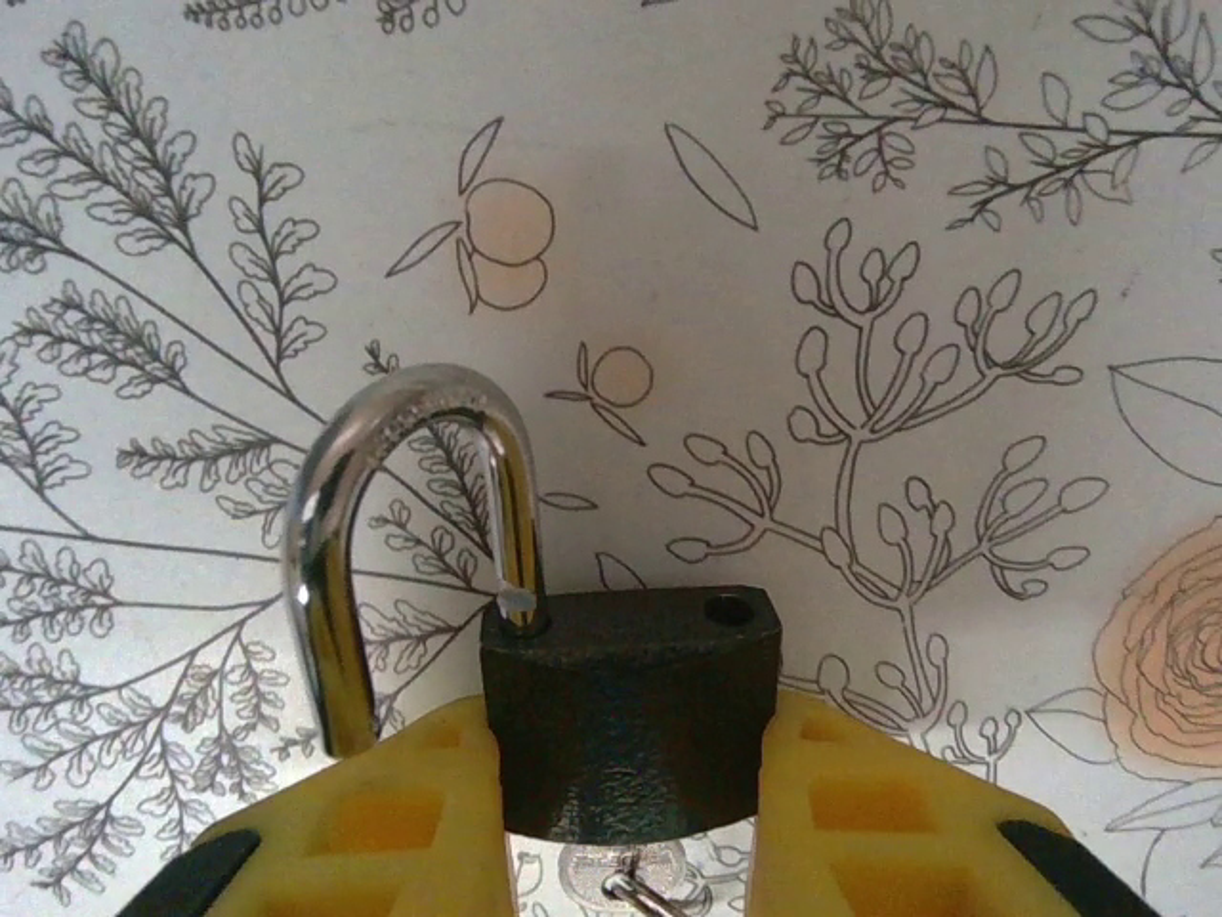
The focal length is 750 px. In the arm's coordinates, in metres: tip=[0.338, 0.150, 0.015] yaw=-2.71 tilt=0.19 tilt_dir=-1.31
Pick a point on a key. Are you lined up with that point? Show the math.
Key: pixel (627, 887)
Where the gripper would land: (626, 742)
Offset right in the image ~ 0.000 m
Offset up in the image ~ -0.021 m
Image right, in the arm's axes = (cos(yaw), sin(yaw)) = (cos(-2.71), sin(-2.71)) = (-0.908, -0.418)
Image up, in the arm's axes = (-sin(yaw), cos(yaw)) = (0.418, -0.908)
Move = offset right * image right + offset up * image up = 0.000 * (-0.908, -0.418) + (-0.021) * (0.418, -0.908) = (-0.009, 0.019) m
Goal = tip + move = (0.338, 0.150) + (-0.009, 0.019) = (0.329, 0.169) m
Length of the move = sqrt((-0.009)**2 + 0.019**2) = 0.021 m
Lined up (within 0.02 m)? 0.021 >= 0.02, so no
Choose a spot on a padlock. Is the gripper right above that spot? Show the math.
Padlock: pixel (631, 717)
Where the gripper would land: (626, 742)
Offset right in the image ~ 0.000 m
Offset up in the image ~ 0.011 m
Image right, in the arm's axes = (cos(yaw), sin(yaw)) = (cos(-2.71), sin(-2.71)) = (-0.908, -0.418)
Image up, in the arm's axes = (-sin(yaw), cos(yaw)) = (0.418, -0.908)
Move = offset right * image right + offset up * image up = 0.000 * (-0.908, -0.418) + 0.011 * (0.418, -0.908) = (0.005, -0.010) m
Goal = tip + move = (0.338, 0.150) + (0.005, -0.010) = (0.343, 0.140) m
Length of the move = sqrt(0.005**2 + (-0.010)**2) = 0.011 m
Lined up (within 0.02 m)? 0.011 < 0.02, so yes
